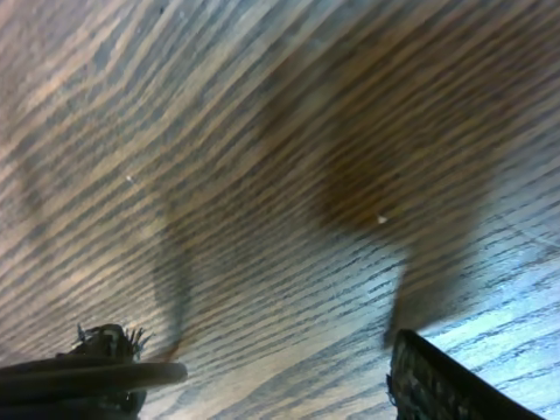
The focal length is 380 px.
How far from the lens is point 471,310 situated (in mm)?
94

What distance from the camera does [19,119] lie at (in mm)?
96

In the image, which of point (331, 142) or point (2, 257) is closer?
point (331, 142)

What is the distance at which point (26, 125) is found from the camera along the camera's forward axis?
96 millimetres

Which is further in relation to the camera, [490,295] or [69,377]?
[490,295]

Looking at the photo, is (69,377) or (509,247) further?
(509,247)

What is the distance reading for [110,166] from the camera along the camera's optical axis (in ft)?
0.316

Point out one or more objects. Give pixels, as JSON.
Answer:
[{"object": "cable", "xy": [37, 376]}]

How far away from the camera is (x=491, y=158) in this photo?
0.078 meters

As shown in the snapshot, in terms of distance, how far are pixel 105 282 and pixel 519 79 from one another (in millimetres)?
118

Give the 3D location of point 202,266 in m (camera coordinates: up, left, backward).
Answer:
(-0.016, 0.022, -0.104)

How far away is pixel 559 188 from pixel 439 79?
0.033 m

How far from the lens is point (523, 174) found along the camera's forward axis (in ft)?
0.255

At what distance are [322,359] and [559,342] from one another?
0.194 feet

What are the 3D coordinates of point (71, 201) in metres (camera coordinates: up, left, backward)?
(0.002, 0.058, -0.104)

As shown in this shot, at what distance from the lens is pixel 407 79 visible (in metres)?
0.074

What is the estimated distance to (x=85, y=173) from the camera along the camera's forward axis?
0.325 feet

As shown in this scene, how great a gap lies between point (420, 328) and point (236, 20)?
0.086m
